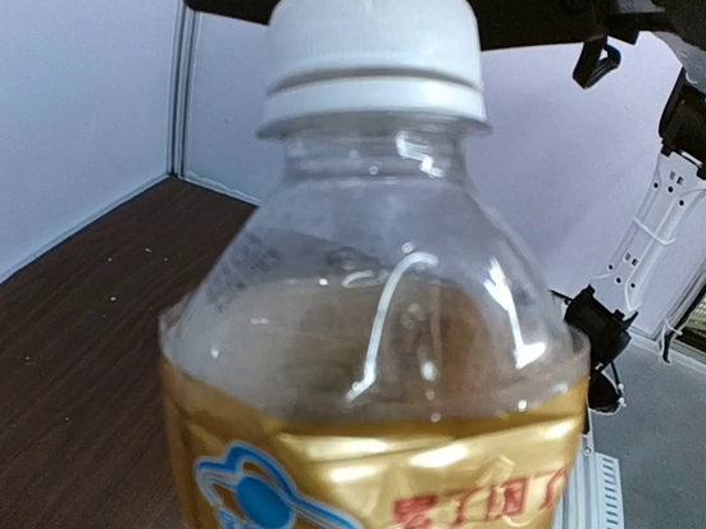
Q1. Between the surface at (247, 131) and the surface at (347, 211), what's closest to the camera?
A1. That would be the surface at (347, 211).

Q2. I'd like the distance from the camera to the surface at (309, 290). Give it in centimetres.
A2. That's 5.7 centimetres.

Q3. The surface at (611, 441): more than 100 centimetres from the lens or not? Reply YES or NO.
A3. NO

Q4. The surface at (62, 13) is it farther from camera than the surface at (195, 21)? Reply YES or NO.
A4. NO

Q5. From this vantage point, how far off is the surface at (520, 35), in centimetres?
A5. Approximately 10.0 centimetres.

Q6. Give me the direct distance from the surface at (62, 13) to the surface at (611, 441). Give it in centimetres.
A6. Roughly 92.6 centimetres in a straight line.

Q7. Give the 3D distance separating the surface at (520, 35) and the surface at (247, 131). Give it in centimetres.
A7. My estimate is 70.7 centimetres.

